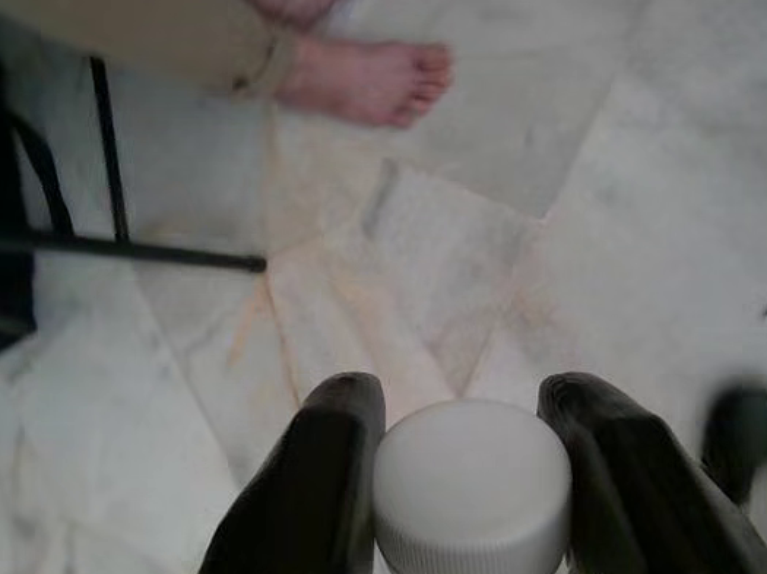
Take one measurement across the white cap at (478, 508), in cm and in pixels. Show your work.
Real size ≈ 2.5 cm
Edges: (374, 508), (569, 508)
Size in pixels = 569 - 374 = 195 px
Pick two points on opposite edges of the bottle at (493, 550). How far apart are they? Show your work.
Real size ≈ 2.5 cm
Edges: (379, 550), (566, 550)
Size in pixels = 566 - 379 = 187 px
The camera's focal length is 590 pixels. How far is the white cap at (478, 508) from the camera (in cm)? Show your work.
Depth = focal length · real size / size in pixels = 590 · 2.5 / 195 = 7.6 cm
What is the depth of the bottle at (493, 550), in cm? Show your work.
Depth = focal length · real size / size in pixels = 590 · 2.5 / 187 = 7.9 cm
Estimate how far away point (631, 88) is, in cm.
61.6
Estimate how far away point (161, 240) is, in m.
0.84
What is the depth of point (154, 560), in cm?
82.5
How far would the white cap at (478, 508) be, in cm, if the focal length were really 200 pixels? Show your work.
Depth = focal length · real size / size in pixels = 200 · 2.5 / 195 = 2.6 cm
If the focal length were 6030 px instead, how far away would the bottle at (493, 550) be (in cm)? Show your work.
Depth = focal length · real size / size in pixels = 6030 · 2.5 / 187 = 80.6 cm
